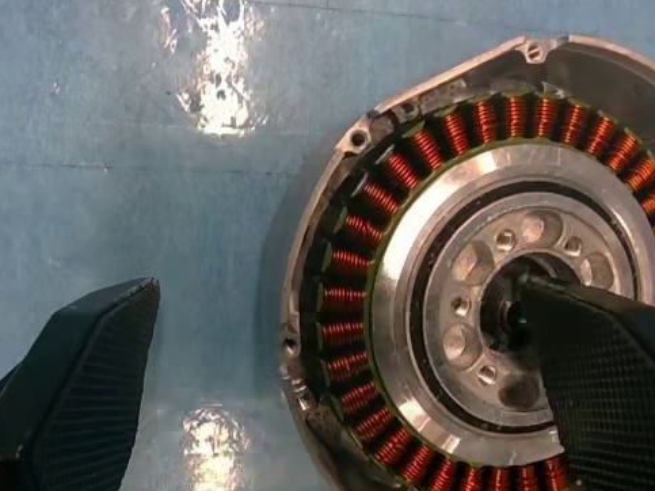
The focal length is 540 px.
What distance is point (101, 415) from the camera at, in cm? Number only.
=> 6.9
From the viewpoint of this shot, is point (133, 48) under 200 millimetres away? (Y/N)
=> Y
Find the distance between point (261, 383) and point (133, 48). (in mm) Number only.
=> 81
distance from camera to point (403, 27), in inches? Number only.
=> 5.0
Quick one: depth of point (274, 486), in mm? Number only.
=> 130
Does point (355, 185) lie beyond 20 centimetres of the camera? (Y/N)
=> N
